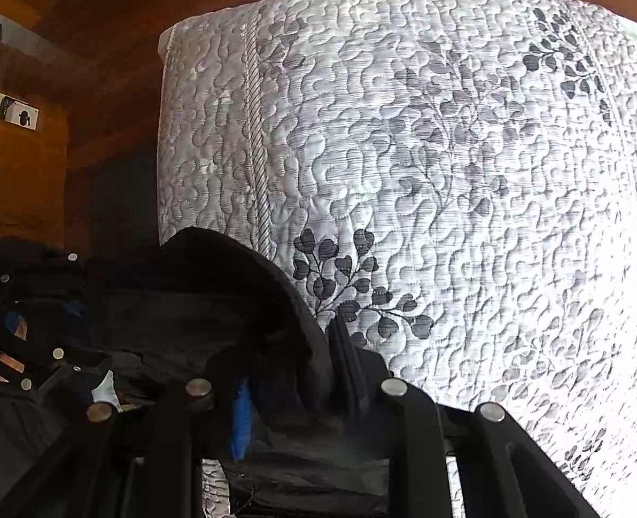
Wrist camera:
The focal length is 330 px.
If you measured from the camera, would the point at [519, 355] or the point at [161, 422] be closer?
The point at [161, 422]
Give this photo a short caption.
Black gripper over fabric and a quilted cover
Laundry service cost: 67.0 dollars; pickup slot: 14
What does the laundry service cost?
The laundry service costs 67.0 dollars.
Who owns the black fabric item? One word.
Unknown
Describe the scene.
A pale, quilted cover with dark leafy branch prints fills most of the view. Black fabric with metal snaps lies at the lower left, near the black gripper jaws at the bottom edge. A reddish-brown wooden surface shows at the upper left.
